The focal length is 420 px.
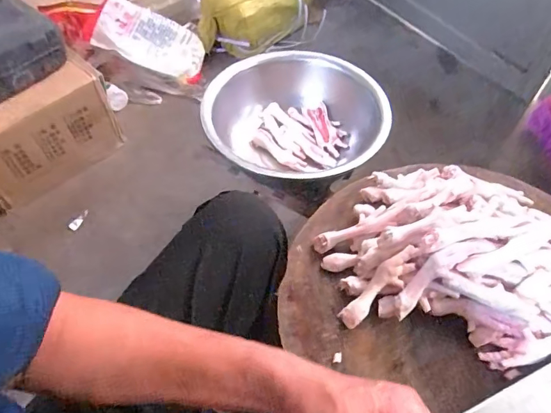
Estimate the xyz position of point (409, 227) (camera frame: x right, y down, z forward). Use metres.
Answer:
(0.164, 0.026, 0.509)

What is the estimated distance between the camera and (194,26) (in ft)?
4.42

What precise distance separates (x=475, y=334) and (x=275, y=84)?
1.829 feet

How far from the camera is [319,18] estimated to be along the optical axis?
1320 millimetres

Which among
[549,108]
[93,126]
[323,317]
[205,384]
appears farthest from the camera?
[549,108]

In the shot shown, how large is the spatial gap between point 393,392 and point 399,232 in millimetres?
256

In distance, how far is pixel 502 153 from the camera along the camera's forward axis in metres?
1.14

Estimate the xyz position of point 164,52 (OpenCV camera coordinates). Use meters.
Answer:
(-0.314, -0.437, 1.197)

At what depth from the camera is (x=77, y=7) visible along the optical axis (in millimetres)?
1139

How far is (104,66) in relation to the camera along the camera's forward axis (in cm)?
120.4

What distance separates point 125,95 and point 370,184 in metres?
0.87

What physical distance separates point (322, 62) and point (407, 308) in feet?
1.63

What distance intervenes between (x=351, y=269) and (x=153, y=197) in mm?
599

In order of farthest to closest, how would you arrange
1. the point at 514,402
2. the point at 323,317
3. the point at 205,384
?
1. the point at 323,317
2. the point at 514,402
3. the point at 205,384

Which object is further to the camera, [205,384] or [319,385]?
[205,384]

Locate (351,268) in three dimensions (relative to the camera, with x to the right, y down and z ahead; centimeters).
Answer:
(9.9, 8.2, 54.7)

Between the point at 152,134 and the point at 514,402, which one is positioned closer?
the point at 514,402

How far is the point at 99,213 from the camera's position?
100.1 centimetres

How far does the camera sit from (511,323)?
46.7cm

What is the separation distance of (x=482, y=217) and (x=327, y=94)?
0.42m

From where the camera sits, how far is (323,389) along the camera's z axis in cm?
28.5

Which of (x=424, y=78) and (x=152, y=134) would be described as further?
(x=424, y=78)

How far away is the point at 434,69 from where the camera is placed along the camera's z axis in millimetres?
1303
